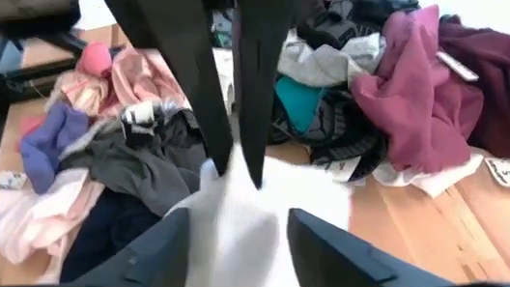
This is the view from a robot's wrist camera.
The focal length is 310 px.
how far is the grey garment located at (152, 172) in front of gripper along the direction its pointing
24.7 cm
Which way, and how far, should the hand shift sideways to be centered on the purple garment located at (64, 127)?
Left by 23.0 cm
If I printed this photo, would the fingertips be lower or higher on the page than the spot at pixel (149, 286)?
Higher
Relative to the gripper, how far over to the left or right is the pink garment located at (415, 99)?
Right by 20.2 cm
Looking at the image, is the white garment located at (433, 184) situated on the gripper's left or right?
Right
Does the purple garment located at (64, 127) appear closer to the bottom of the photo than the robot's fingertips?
No
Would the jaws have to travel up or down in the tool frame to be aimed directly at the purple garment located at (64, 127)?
Down
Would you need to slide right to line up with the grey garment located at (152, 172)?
No
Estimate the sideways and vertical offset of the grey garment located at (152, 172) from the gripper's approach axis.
Left by 8.5 cm and down by 8.1 cm
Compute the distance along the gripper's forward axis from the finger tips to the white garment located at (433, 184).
24.2 cm
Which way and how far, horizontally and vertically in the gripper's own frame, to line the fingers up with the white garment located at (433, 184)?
Right by 24.9 cm and down by 9.4 cm
